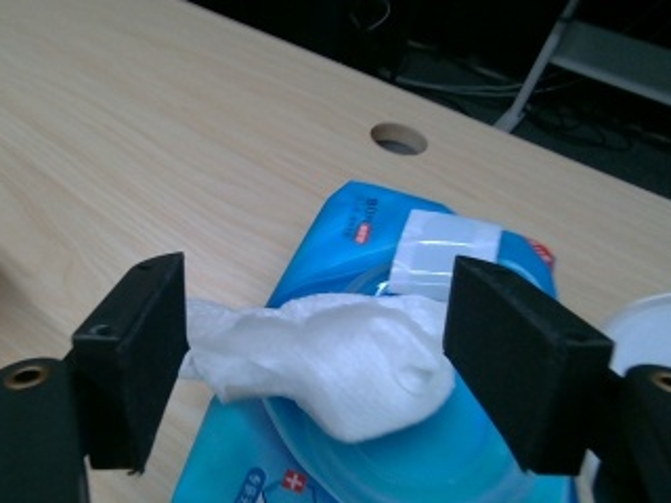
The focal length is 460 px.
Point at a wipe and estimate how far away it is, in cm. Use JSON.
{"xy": [338, 351], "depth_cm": 14.1}
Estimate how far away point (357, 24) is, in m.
1.614
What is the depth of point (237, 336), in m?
0.134
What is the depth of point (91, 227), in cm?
28.5
